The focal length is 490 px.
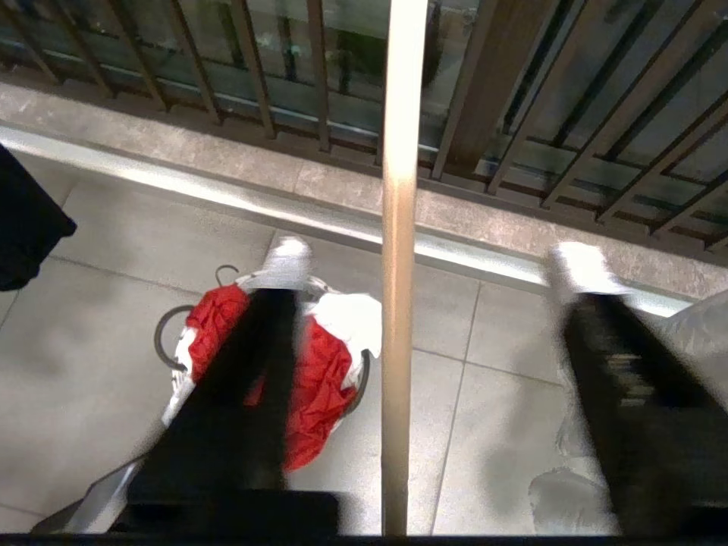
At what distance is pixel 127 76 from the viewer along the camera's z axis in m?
1.12

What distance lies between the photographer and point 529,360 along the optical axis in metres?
1.29

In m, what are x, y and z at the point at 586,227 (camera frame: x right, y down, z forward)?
(0.496, -0.102, 1.079)

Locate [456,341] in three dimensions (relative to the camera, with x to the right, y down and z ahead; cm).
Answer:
(24.7, 18.1, 130.5)

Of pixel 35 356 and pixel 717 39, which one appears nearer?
pixel 717 39

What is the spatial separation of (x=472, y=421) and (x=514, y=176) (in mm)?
619

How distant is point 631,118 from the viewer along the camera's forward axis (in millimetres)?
796

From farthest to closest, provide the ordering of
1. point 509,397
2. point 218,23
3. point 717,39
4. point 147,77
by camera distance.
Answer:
point 509,397
point 147,77
point 218,23
point 717,39

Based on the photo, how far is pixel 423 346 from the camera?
130.2 centimetres

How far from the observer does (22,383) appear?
1.27 meters

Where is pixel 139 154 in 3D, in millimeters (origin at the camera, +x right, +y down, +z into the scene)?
(-515, -273, 1167)

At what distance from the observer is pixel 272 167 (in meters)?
1.15

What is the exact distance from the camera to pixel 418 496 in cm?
119.6

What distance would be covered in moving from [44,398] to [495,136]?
4.026 feet

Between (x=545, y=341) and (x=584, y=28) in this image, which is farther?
(x=545, y=341)

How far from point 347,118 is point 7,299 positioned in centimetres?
100.8

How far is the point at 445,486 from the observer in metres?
1.21

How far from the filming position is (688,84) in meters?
0.71

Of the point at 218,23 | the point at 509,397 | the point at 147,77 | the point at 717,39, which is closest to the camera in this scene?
the point at 717,39

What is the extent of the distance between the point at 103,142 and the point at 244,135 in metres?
0.33

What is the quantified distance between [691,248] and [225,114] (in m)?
1.08

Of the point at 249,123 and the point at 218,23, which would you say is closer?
the point at 218,23

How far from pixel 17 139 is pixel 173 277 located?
20.74 inches
